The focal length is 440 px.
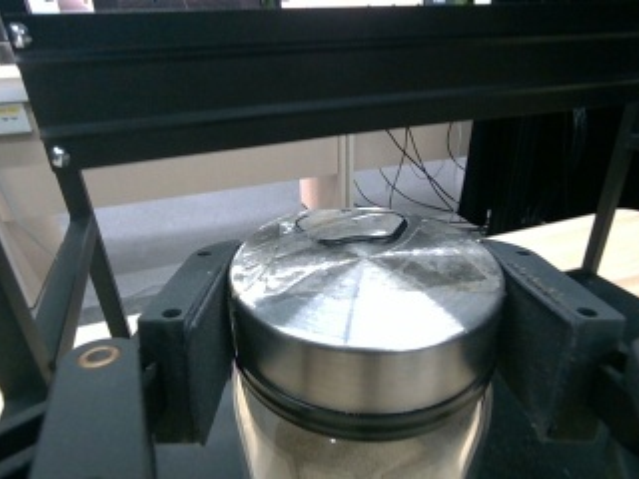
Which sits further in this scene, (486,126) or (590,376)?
(486,126)

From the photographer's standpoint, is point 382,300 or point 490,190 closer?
point 382,300

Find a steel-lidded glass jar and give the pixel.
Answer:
(366, 300)

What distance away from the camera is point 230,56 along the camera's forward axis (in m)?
0.21

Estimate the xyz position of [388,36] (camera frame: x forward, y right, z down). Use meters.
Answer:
(0.229, 0.037, -0.108)

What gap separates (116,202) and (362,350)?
1560mm

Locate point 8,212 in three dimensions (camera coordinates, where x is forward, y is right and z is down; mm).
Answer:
(1333, -953, -83)

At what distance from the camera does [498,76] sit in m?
0.27

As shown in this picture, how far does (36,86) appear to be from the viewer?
0.602 ft

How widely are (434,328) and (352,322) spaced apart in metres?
0.01

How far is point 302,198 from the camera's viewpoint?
7.439 feet

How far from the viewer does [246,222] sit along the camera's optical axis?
6.869 feet

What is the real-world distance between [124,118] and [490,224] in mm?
1504

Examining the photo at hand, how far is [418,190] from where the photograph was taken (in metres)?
2.16

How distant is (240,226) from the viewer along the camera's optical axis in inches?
80.69

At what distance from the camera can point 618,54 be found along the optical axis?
291 mm

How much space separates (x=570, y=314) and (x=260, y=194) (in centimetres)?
237.8

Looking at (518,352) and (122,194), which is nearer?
(518,352)
